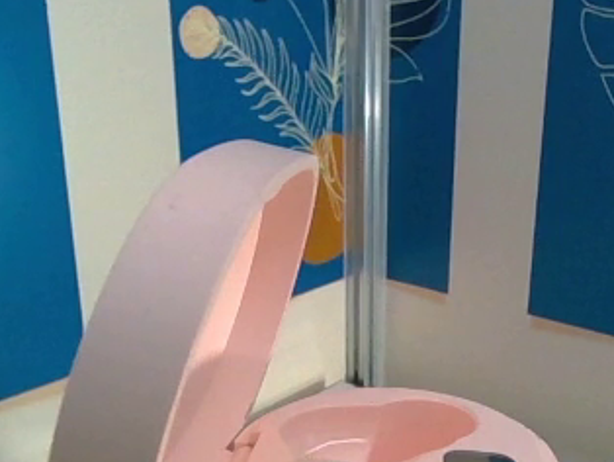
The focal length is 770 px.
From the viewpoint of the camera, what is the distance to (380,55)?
37.21 inches

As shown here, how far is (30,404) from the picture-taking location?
2.341 ft

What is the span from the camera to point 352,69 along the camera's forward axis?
952mm

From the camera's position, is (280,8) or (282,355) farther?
(282,355)

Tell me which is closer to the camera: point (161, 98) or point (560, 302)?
point (161, 98)

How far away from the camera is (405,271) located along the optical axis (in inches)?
39.14

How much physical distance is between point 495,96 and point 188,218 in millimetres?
841

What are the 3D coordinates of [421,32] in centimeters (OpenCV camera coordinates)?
(13.6, -23.2, 91.3)

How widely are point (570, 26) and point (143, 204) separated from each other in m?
0.468

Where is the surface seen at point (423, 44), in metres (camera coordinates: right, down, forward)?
(0.138, -0.219, 0.913)

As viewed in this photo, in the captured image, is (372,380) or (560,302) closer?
(560,302)

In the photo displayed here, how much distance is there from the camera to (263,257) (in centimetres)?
9.9

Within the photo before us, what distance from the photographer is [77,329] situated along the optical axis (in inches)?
29.14

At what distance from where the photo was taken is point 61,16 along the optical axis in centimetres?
68.6

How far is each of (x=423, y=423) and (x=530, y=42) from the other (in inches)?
31.04

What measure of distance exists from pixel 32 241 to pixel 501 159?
500mm

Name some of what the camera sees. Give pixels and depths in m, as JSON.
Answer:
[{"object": "lid", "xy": [171, 376], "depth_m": 0.060}]

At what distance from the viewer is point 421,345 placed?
997 mm
